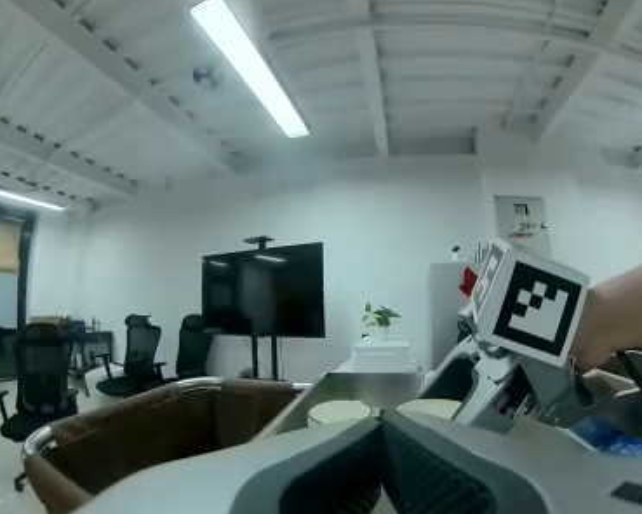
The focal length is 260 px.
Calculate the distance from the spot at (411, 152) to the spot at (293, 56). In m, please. 1.39
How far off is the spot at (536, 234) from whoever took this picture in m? 1.73
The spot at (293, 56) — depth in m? 1.66
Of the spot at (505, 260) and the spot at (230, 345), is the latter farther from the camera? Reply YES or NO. YES
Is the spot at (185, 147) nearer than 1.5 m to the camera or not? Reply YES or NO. NO
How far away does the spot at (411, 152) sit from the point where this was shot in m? 2.43
